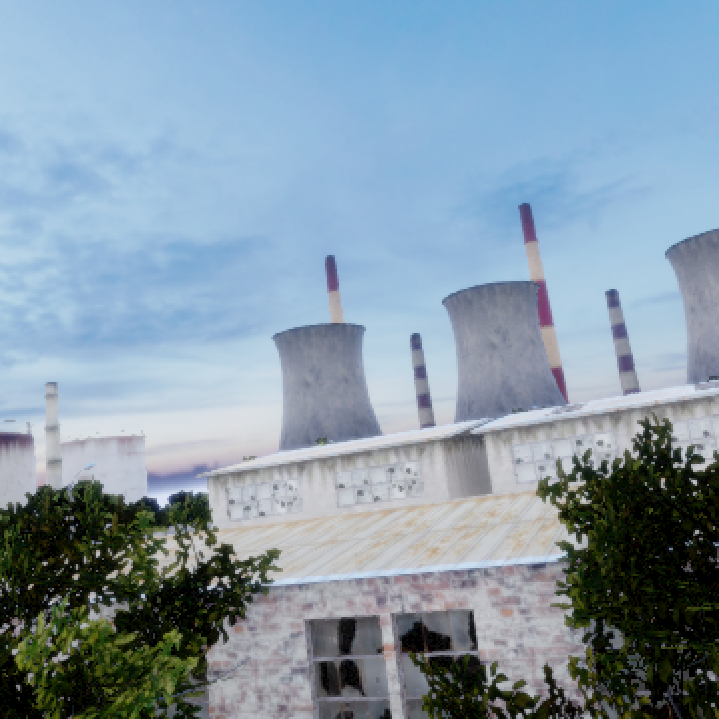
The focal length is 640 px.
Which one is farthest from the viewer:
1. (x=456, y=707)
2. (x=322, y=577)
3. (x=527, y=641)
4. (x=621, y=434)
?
(x=621, y=434)

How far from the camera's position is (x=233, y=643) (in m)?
14.5

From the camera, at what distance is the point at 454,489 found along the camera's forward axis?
36798 millimetres

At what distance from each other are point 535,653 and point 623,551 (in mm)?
7115

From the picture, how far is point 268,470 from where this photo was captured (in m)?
41.6

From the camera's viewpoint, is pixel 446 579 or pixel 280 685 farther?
pixel 280 685

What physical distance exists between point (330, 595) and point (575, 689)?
5.05 meters

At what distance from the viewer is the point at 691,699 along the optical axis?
4.10 m

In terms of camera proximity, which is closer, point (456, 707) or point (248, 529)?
point (456, 707)

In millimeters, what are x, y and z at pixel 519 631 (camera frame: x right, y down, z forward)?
(2970, 4962, 11555)

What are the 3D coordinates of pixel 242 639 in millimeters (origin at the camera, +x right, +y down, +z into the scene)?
(-2337, 5969, 14439)

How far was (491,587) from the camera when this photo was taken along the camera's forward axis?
11.9 metres

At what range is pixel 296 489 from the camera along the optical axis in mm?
51651

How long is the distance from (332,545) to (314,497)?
23823mm

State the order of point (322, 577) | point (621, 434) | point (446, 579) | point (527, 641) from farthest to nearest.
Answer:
1. point (621, 434)
2. point (322, 577)
3. point (446, 579)
4. point (527, 641)

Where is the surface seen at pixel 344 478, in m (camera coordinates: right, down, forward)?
(-0.81, 10.56, 57.42)

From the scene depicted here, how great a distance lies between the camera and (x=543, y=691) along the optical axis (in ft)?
37.0

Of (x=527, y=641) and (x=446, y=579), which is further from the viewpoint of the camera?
(x=446, y=579)

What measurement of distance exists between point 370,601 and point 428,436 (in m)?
23.7

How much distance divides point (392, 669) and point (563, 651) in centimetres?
340

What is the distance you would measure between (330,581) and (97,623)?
528 cm

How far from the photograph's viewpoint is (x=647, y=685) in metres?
6.86

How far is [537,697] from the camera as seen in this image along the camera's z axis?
6.55 meters
